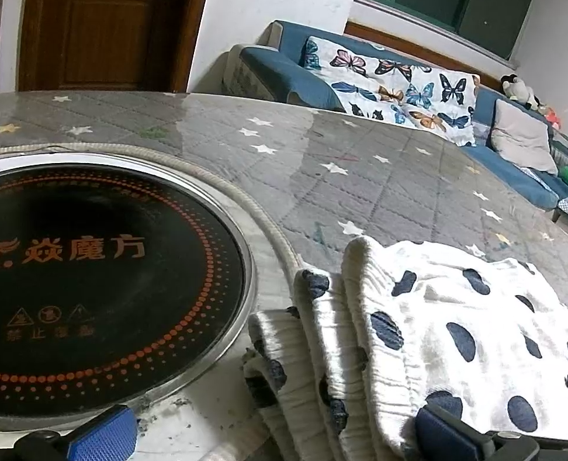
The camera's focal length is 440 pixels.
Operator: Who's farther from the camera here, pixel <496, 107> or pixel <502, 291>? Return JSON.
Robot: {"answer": "pixel <496, 107>"}
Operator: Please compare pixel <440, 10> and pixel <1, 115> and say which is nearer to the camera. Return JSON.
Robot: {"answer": "pixel <1, 115>"}
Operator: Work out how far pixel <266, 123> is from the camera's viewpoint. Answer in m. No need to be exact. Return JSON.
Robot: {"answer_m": 0.51}
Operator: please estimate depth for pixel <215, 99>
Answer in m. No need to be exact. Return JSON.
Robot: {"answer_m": 0.55}
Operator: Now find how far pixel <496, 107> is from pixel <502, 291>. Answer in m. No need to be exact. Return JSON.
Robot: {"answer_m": 2.84}
